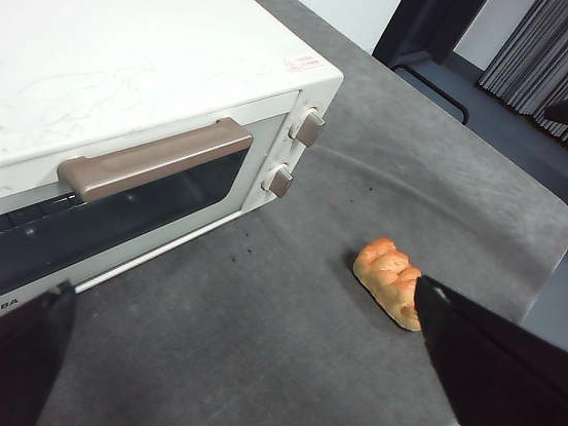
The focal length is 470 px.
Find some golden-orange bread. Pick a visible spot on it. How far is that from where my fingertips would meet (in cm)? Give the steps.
Where the fingertips would meet: pixel (250, 292), depth ≈ 12.3 cm
Golden-orange bread: pixel (384, 269), depth ≈ 51.6 cm
Forward = object depth − fingertip depth = 51.6 − 12.3 = 39.3 cm
Right of the fingertips ≈ 15.1 cm
Down from the fingertips ≈ 6.9 cm
Straight-line distance = √(forward² + right² + down²) = √(39.3² + 15.1² + 6.9²) = 42.7 cm
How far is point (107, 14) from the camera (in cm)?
37.0
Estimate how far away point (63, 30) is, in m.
0.335
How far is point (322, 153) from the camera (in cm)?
70.4
